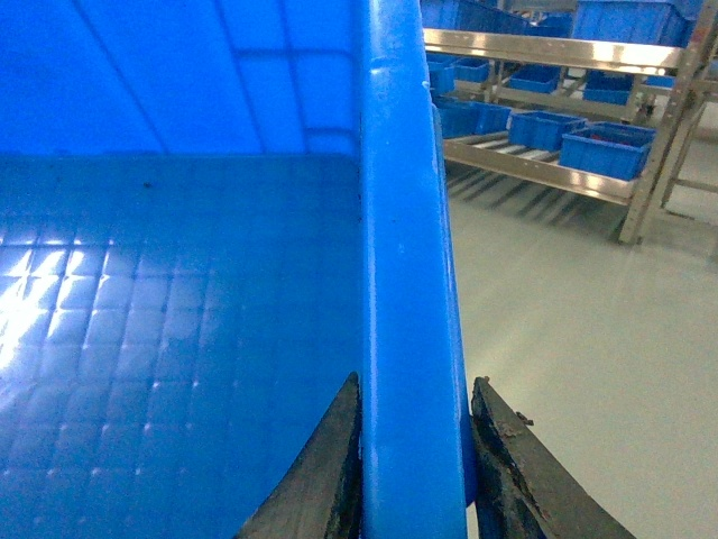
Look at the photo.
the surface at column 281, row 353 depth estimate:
9 inches.
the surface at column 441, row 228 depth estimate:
4 inches.
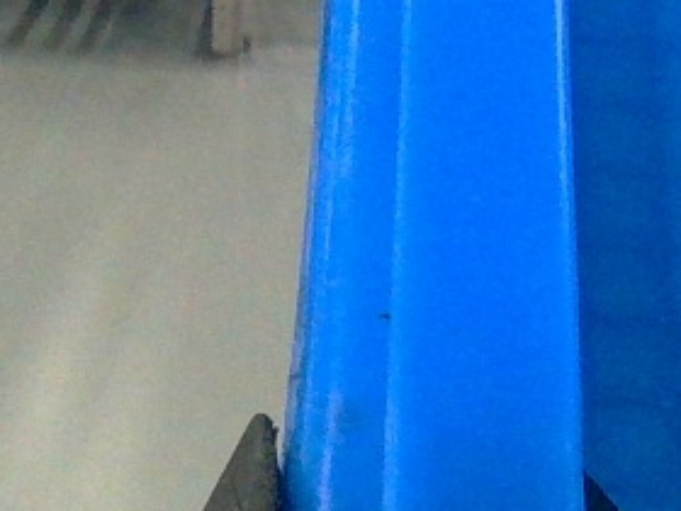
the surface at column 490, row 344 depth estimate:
3 inches.
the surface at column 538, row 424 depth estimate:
3 inches.
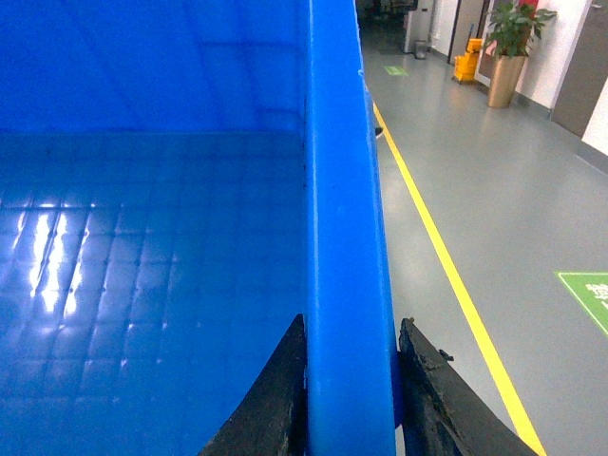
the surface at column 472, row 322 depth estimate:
59 inches.
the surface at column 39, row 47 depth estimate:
9 inches.
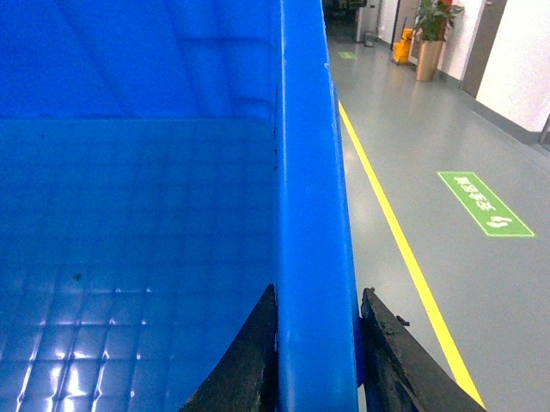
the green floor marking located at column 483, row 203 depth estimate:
80 inches.
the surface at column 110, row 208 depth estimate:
10 inches.
